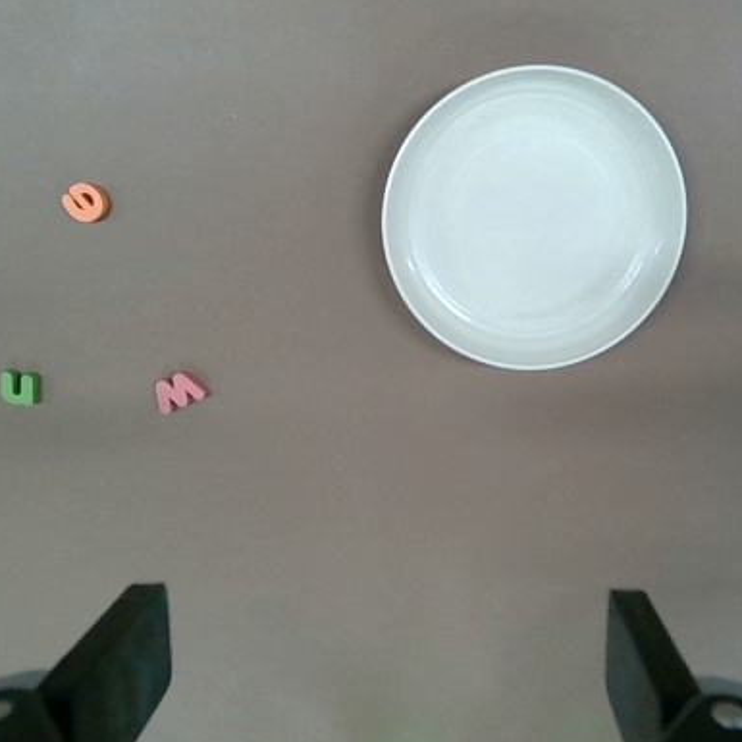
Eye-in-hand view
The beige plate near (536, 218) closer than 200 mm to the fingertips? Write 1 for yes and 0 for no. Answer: 0
